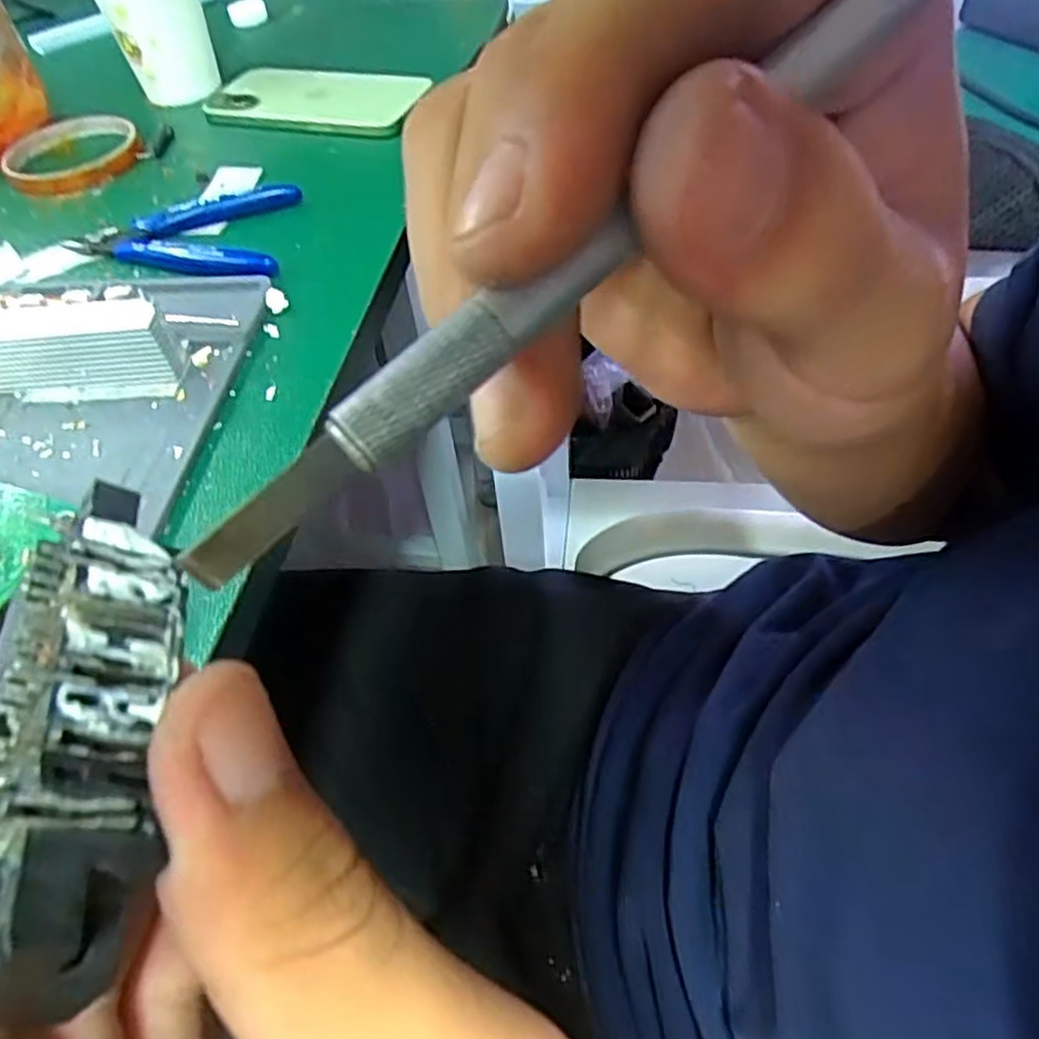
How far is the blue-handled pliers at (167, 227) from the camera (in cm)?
39.0
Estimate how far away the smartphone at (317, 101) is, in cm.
49.0
